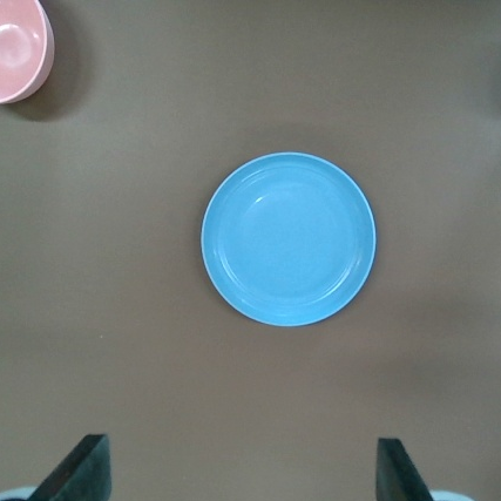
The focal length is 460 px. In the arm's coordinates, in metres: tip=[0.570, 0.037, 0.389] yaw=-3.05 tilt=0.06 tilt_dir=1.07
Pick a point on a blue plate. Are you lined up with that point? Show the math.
Blue plate: pixel (288, 238)
Going straight down, the gripper lands at: (276, 280)
Gap right in the picture ≈ 0.015 m
Gap up in the picture ≈ 0.049 m
Picture right, in the arm's axes = (cos(yaw), sin(yaw)) = (cos(-3.05), sin(-3.05)) = (-0.996, -0.091)
Picture up, in the arm's axes = (-sin(yaw), cos(yaw)) = (0.091, -0.996)
Move = gap right × picture right + gap up × picture up = 0.015 × (-0.996, -0.091) + 0.049 × (0.091, -0.996) = (-0.010, -0.050) m
Target = tip + move = (0.570, 0.037) + (-0.010, -0.050) = (0.560, -0.013) m
Distance to move = √((-0.010)² + (-0.050)²) = 0.051 m
Lined up (within 0.02 m)? 0.051 ≥ 0.02, so no
